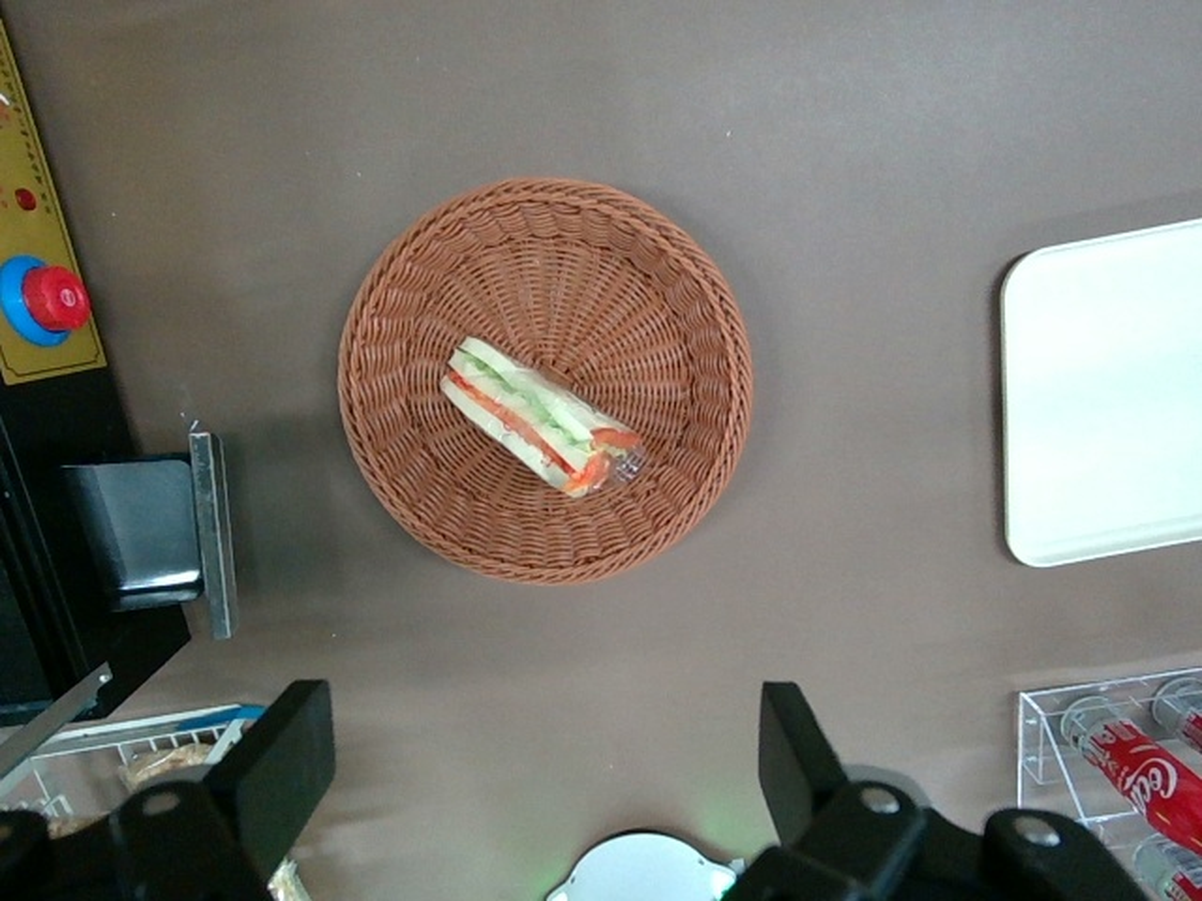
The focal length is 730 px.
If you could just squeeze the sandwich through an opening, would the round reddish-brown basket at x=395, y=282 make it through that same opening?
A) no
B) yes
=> A
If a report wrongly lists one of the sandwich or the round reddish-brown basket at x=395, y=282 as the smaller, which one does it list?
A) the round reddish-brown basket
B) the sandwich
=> A
